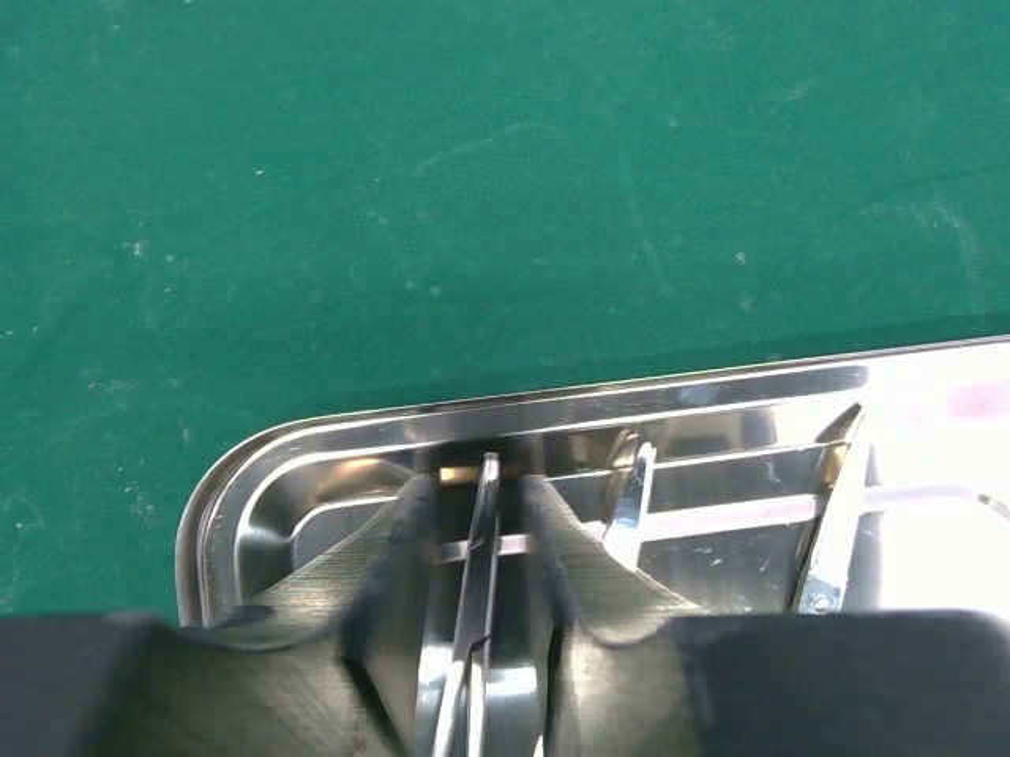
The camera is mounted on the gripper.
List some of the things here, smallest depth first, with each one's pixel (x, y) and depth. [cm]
- metal tweezers: [824, 576]; 14.8 cm
- stainless steel tray: [734, 500]; 15.1 cm
- metal tweezers: [469, 666]; 15.3 cm

